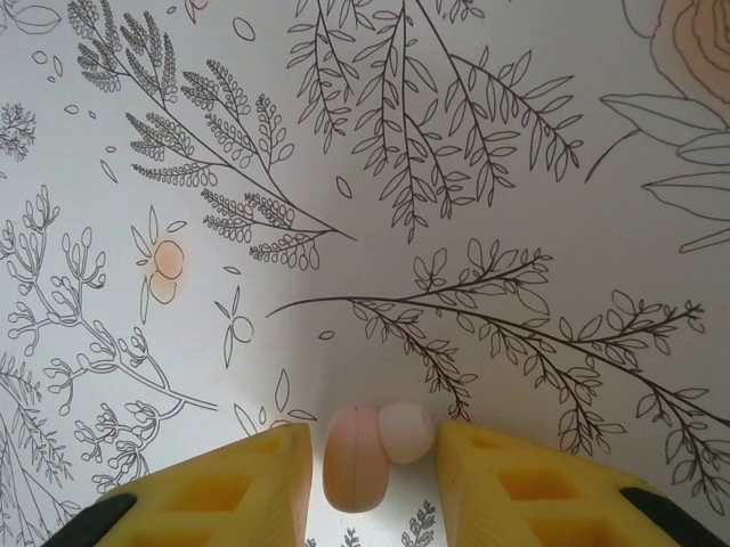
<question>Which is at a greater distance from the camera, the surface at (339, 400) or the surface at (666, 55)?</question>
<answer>The surface at (339, 400).</answer>
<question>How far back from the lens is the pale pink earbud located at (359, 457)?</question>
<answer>Around 0.088 m.</answer>
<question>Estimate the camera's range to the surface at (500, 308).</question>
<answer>Around 0.088 m.</answer>
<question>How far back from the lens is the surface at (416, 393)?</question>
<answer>Around 0.096 m.</answer>
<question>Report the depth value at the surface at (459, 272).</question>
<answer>Around 0.091 m.</answer>
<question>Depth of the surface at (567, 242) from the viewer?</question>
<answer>Around 0.083 m.</answer>
